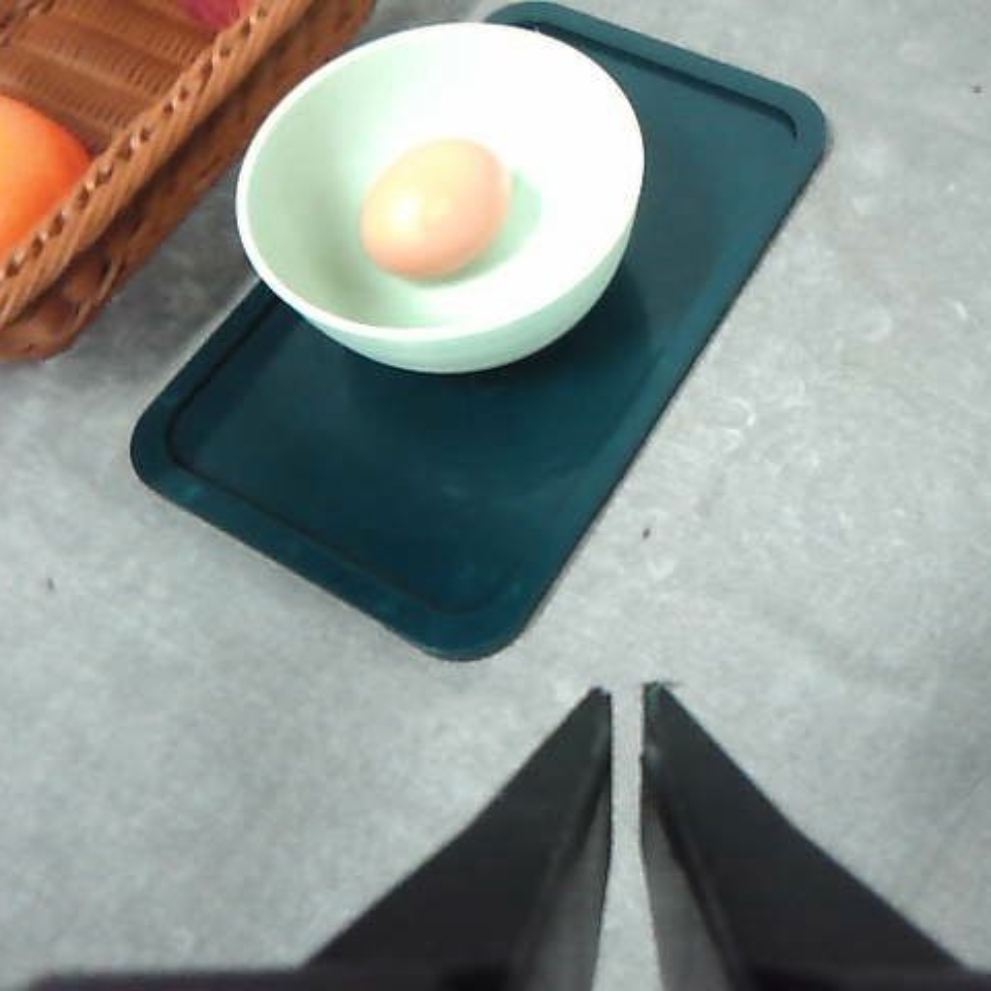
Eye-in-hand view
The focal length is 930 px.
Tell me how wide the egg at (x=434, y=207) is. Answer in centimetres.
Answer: Just about 5.7 centimetres.
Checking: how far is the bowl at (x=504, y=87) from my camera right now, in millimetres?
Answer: Roughly 338 millimetres from the viewpoint.
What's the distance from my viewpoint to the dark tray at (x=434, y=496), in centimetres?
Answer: Roughly 32.3 centimetres.
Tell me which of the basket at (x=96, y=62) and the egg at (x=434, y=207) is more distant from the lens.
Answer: Probably the basket.
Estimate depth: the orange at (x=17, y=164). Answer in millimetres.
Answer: Looks like 324 millimetres.
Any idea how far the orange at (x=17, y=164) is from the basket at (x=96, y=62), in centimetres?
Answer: 12.4 centimetres or so.
